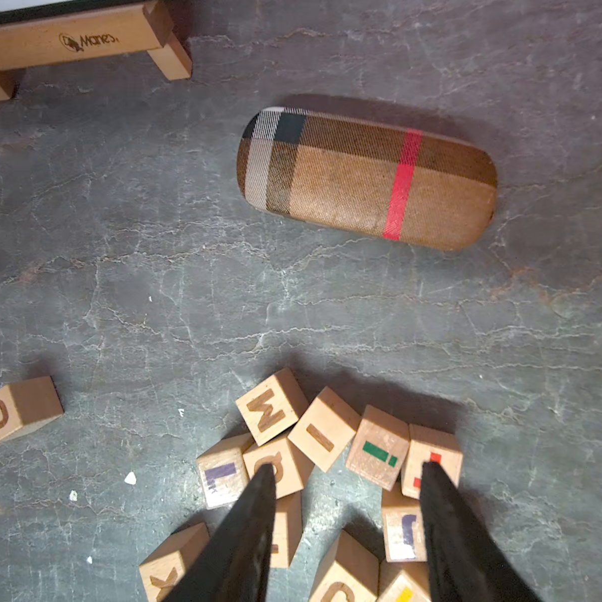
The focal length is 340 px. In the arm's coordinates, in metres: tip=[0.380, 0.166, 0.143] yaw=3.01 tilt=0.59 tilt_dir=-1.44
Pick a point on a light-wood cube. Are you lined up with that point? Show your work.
Light-wood cube: at (24, 406)
Going straight down, the gripper lands at: (380, 398)
Gap right in the image ≈ -0.244 m
Gap up in the image ≈ -0.010 m
Image right, in the arm's axes = (cos(yaw), sin(yaw)) = (cos(3.01), sin(3.01)) = (-0.991, 0.131)
Image up, in the arm's axes = (-sin(yaw), cos(yaw)) = (-0.131, -0.991)
Move = gap right * image right + gap up * image up = -0.244 * (-0.991, 0.131) + (-0.010) * (-0.131, -0.991) = (0.243, -0.022) m
Goal = tip + move = (0.380, 0.166) + (0.243, -0.022) = (0.623, 0.144) m
Distance to move = sqrt(0.243^2 + (-0.022)^2) = 0.244 m
Lined up (within 0.02 m)? 0.244 >= 0.02, so no
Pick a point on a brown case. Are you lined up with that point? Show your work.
Brown case: at (402, 184)
Going straight down, the gripper lands at: (380, 398)
Gap right in the image ≈ 0.016 m
Gap up in the image ≈ 0.119 m
Image right, in the arm's axes = (cos(yaw), sin(yaw)) = (cos(3.01), sin(3.01)) = (-0.991, 0.131)
Image up, in the arm's axes = (-sin(yaw), cos(yaw)) = (-0.131, -0.991)
Move = gap right * image right + gap up * image up = 0.016 * (-0.991, 0.131) + 0.119 * (-0.131, -0.991) = (-0.031, -0.116) m
Goal = tip + move = (0.380, 0.166) + (-0.031, -0.116) = (0.349, 0.050) m
Distance to move = sqrt((-0.031)^2 + (-0.116)^2) = 0.120 m
Lined up (within 0.02 m)? 0.120 >= 0.02, so no
